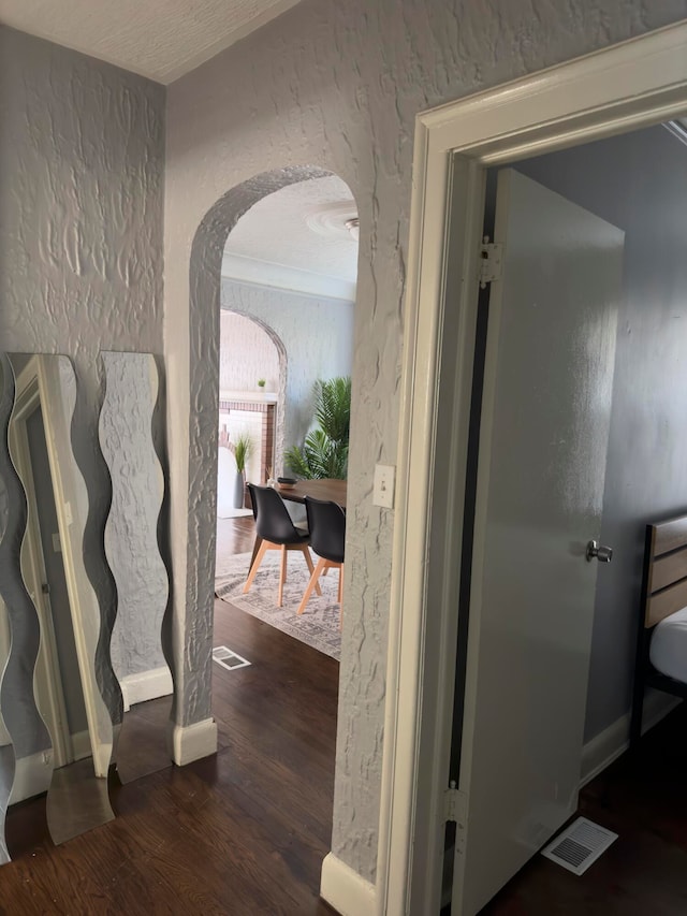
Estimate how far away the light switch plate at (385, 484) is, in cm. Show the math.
Edge pixels: (385, 464), (382, 508)
True span ≈ 11.1 cm
Span in the image = sqrt((385 - 382)^2 + (508 - 464)^2) = 44 px
Focal length ≈ 660 px
Depth = focal length * true span / span in the image = 660 * 11.1 / 44 = 166.5 cm
